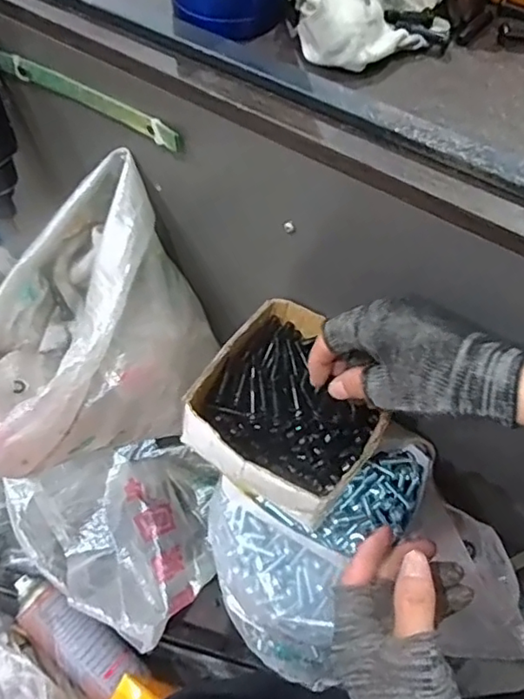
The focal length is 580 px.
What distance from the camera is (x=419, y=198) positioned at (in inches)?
13.31

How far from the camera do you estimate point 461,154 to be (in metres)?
0.331

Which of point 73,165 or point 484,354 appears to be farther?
point 73,165

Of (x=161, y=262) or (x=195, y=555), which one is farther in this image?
(x=195, y=555)

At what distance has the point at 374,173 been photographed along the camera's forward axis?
345 millimetres

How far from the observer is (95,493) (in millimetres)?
780

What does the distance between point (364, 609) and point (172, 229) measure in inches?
13.79

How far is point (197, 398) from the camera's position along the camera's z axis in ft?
1.448

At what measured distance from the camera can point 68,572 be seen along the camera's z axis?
28.27 inches

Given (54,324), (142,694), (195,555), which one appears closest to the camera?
(54,324)

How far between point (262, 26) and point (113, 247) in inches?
8.02

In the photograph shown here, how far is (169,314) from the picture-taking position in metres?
0.528

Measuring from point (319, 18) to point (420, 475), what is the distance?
0.397m

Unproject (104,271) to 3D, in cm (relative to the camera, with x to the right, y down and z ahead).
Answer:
(-12.8, -6.5, 48.6)

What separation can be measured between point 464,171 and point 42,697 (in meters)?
0.707

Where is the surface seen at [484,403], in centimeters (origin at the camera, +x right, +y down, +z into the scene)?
(12.8, 3.1, 33.0)

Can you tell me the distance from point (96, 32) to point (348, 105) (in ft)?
0.610

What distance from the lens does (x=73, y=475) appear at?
2.480 feet

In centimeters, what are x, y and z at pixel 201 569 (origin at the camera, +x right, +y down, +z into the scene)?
(-7.5, 27.4, 74.1)

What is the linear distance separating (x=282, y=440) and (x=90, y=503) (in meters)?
0.397

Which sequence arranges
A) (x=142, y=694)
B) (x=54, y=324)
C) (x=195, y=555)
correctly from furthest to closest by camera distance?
1. (x=195, y=555)
2. (x=142, y=694)
3. (x=54, y=324)

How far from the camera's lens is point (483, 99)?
372mm
